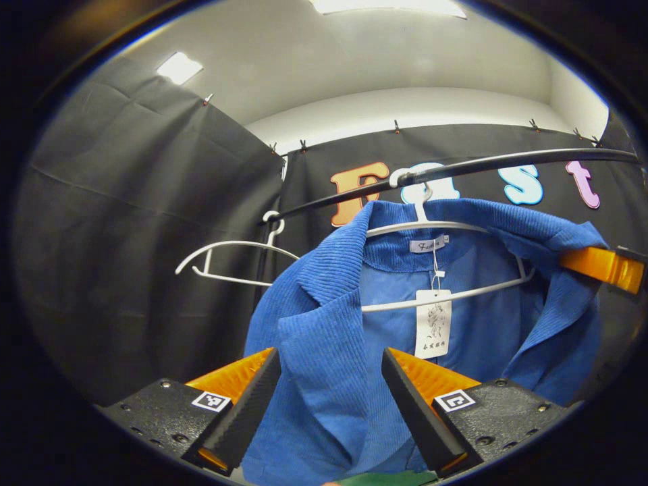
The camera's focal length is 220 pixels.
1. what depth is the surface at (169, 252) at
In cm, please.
57.7 cm.
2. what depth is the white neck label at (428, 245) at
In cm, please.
24.8 cm.
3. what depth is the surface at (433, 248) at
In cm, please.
24.6 cm.
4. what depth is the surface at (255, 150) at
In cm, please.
98.3 cm.
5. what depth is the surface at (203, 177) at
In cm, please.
71.1 cm.
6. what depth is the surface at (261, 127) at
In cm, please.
230.7 cm.
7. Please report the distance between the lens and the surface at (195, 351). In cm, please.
57.6 cm.
